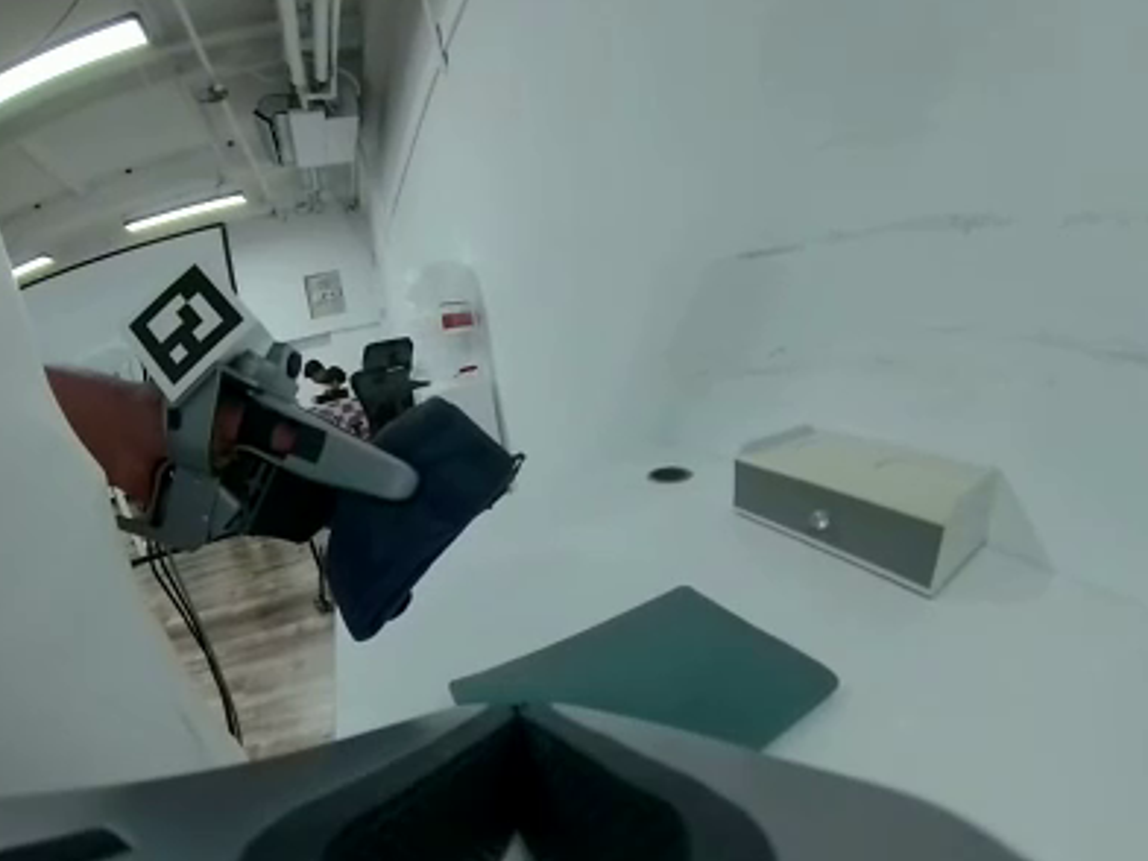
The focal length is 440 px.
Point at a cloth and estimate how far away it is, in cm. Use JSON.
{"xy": [408, 511], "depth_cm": 25.1}
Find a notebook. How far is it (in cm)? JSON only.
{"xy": [663, 660], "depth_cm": 28.4}
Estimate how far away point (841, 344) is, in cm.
42.3
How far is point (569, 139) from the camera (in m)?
0.768
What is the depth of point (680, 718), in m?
0.235
